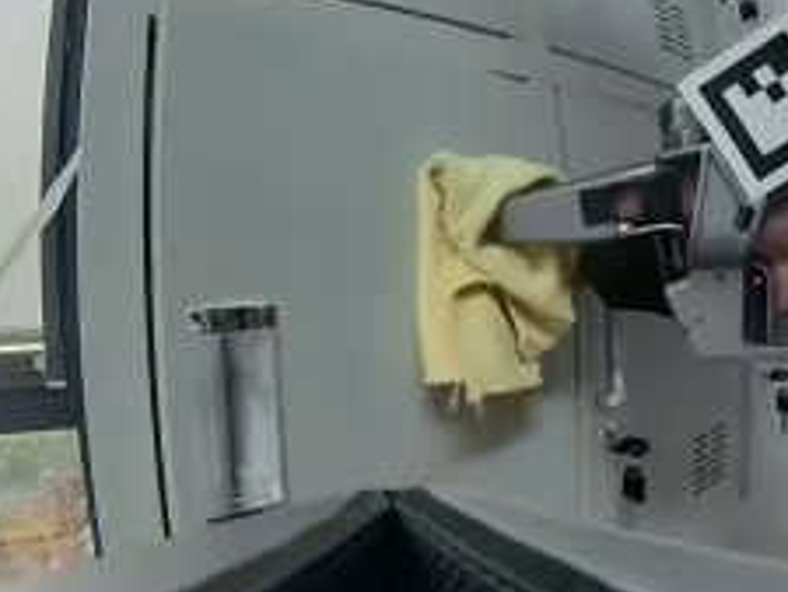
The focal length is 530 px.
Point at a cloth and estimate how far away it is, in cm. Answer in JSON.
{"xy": [481, 271], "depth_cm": 29.6}
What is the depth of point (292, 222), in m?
0.26
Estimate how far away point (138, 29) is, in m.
0.25
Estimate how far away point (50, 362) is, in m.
0.78
